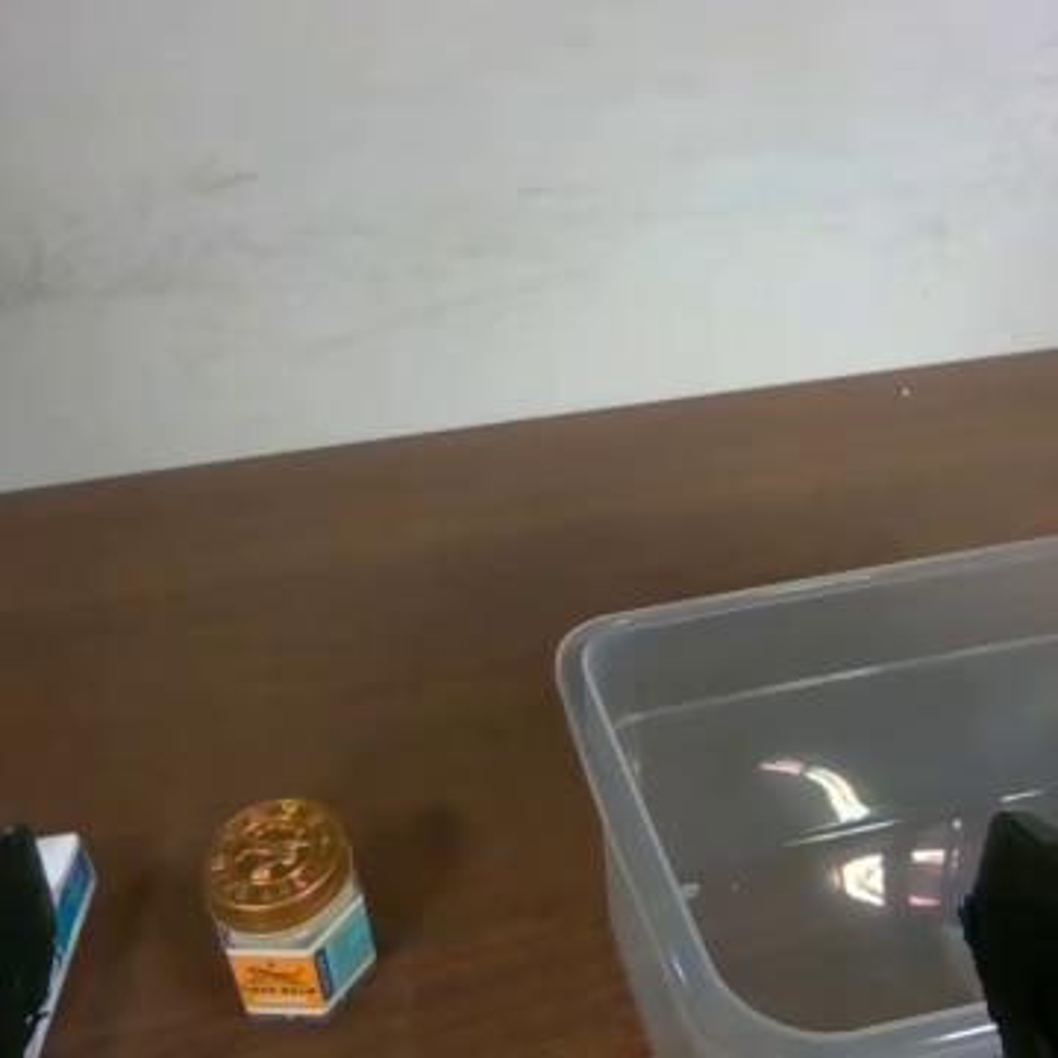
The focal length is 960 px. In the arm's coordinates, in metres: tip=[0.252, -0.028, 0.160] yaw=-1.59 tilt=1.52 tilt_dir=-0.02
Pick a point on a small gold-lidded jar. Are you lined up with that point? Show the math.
Small gold-lidded jar: at (286, 897)
Going straight down, the gripper lands: below the picture
Offset right in the picture ≈ -0.069 m
Offset up in the picture ≈ 0.105 m
Picture right, in the arm's axes = (cos(yaw), sin(yaw)) = (cos(-1.59), sin(-1.59)) = (-0.019, -1.000)
Picture up, in the arm's axes = (-sin(yaw), cos(yaw)) = (1.000, -0.019)
Move = offset right · picture right + offset up · picture up = -0.069 · (-0.019, -1.000) + 0.105 · (1.000, -0.019) = (0.106, 0.067) m
Goal = tip + move = (0.252, -0.028) + (0.106, 0.067) = (0.358, 0.039) m
Length of the move = √(0.106² + 0.067²) = 0.125 m
Lined up (within 0.02 m)? 0.125 ≥ 0.02, so no
